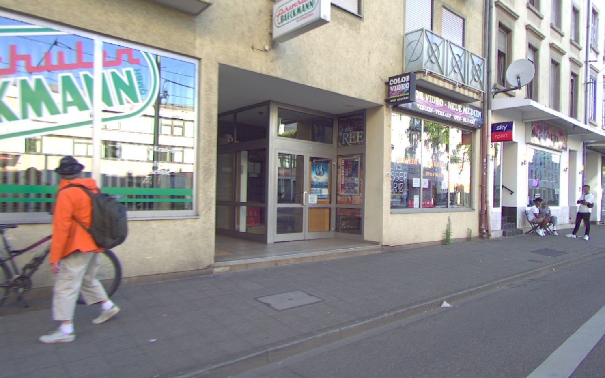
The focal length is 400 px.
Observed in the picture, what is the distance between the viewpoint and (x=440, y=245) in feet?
32.9

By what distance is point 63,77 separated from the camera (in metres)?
5.00

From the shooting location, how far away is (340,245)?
8174 millimetres

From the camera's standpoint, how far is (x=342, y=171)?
394 inches

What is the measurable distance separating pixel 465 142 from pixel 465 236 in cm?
278

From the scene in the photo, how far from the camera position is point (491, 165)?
12332mm

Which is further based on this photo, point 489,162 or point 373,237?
point 489,162

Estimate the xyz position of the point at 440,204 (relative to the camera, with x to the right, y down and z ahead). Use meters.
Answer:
(3.87, 0.42, 11.29)

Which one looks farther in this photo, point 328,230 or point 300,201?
point 328,230

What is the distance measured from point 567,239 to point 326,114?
894cm

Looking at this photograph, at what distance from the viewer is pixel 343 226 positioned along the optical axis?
10349mm

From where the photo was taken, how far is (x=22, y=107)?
15.4ft

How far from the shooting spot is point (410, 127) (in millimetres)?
10397

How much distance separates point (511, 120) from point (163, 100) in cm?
1016

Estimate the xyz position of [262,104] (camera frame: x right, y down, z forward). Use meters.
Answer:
(-0.93, -1.90, 9.40)

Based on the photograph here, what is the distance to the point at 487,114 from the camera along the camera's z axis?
39.3 ft

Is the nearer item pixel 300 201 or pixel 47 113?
pixel 47 113

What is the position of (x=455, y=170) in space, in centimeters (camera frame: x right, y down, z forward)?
(447, -52, 1178)

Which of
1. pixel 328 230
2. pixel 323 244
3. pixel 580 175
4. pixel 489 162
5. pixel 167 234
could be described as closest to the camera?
pixel 167 234

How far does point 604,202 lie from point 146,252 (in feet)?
77.4

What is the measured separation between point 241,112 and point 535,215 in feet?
34.6

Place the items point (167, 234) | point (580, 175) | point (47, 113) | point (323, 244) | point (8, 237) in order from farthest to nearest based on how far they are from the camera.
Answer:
point (580, 175), point (323, 244), point (167, 234), point (47, 113), point (8, 237)

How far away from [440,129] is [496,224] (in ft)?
12.2
